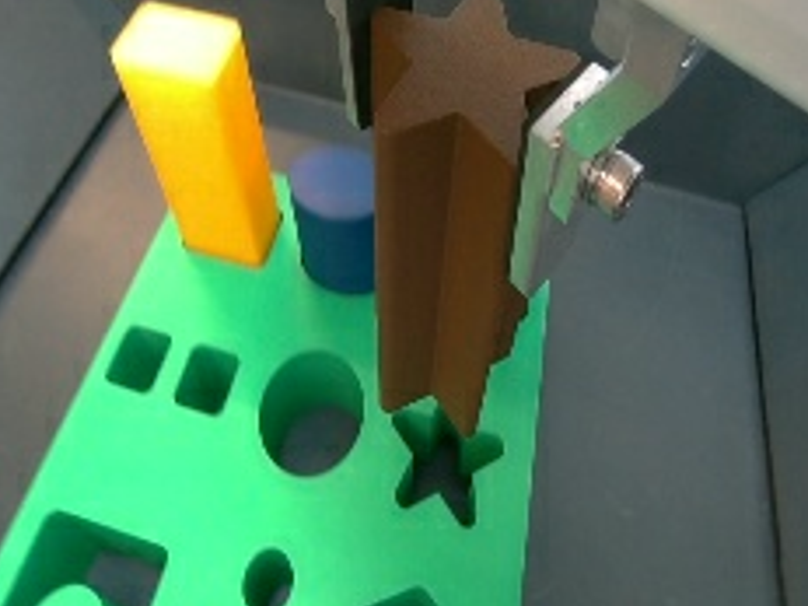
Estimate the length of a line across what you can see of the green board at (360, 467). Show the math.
True size ≈ 22.8 cm
Edge pixels: (59, 441), (529, 483)
Apparent size = sqrt((529 - 59)^2 + (483 - 441)^2) = 472 px
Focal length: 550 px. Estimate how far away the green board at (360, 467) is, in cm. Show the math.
Distance = focal length * true size / apparent size = 550 * 22.8 / 472 = 26.6 cm
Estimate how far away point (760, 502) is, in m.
0.311
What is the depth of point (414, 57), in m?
0.135
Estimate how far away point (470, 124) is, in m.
0.125
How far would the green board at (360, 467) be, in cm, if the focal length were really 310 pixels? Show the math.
Distance = focal length * true size / apparent size = 310 * 22.8 / 472 = 15.0 cm
